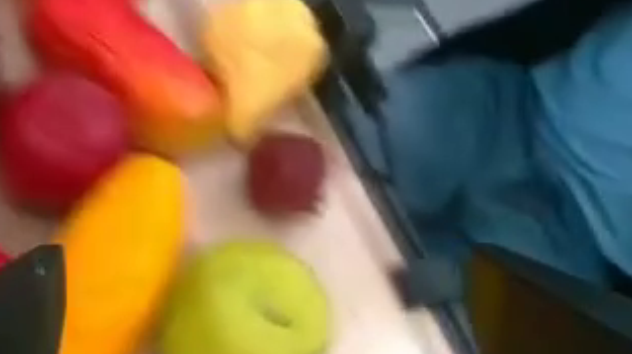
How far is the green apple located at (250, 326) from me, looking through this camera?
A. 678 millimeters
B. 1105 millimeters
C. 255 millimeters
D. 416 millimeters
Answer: C
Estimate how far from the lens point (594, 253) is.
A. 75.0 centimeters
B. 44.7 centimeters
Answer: A
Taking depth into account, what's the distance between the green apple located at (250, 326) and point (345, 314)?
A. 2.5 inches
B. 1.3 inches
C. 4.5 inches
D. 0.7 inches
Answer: C
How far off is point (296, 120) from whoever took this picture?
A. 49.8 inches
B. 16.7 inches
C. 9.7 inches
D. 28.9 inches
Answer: B
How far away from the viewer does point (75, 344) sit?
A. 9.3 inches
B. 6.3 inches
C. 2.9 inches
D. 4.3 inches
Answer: A
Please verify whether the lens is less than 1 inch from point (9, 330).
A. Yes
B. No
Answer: B
